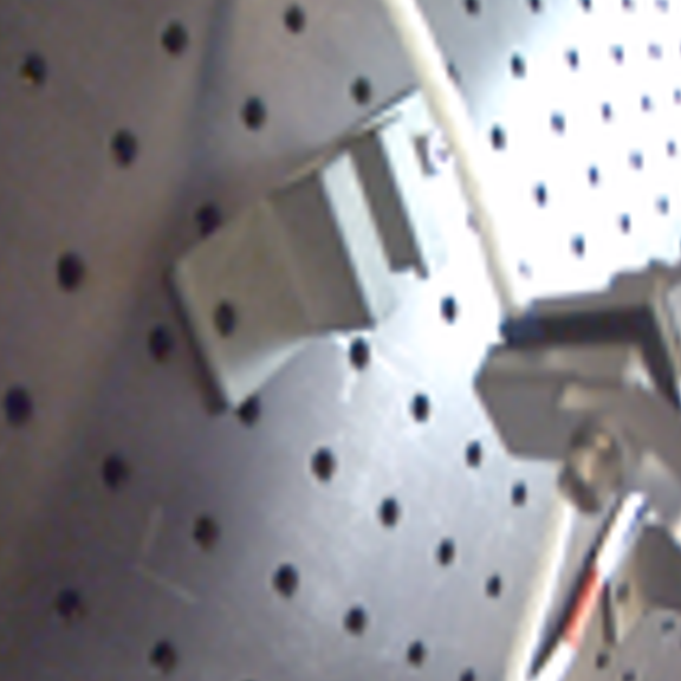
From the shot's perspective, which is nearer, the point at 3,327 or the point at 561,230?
the point at 3,327

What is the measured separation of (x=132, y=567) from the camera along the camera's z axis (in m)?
0.139

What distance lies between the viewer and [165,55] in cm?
14.5

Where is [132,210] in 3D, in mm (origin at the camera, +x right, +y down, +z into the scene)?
(-44, -21, 141)

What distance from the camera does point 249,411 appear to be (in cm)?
16.2

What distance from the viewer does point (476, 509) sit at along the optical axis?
19.7 centimetres

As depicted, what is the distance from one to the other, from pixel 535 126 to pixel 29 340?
0.534 ft

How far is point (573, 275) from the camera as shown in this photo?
0.225 meters

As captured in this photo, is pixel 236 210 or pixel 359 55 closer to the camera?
pixel 236 210

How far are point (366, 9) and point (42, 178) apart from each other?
0.304ft

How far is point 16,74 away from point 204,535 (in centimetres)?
8.9

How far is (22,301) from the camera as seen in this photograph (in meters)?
0.127

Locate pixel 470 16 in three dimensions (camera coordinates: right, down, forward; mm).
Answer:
(40, -76, 200)

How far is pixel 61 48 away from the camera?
13.1cm

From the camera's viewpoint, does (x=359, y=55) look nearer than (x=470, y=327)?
Yes

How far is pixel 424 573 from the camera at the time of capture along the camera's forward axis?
185 millimetres

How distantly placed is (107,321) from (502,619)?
0.453ft
